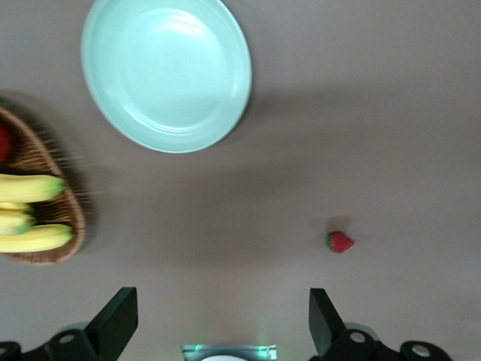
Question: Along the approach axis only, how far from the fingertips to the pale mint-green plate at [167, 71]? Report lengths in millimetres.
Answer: 209 mm

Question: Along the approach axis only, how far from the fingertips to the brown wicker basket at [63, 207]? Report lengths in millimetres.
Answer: 290 mm

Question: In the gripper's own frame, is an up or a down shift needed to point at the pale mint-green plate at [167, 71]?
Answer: up

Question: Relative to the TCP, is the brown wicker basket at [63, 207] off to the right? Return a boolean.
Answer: false

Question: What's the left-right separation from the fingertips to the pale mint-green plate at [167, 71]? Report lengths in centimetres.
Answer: left: 8.3 cm

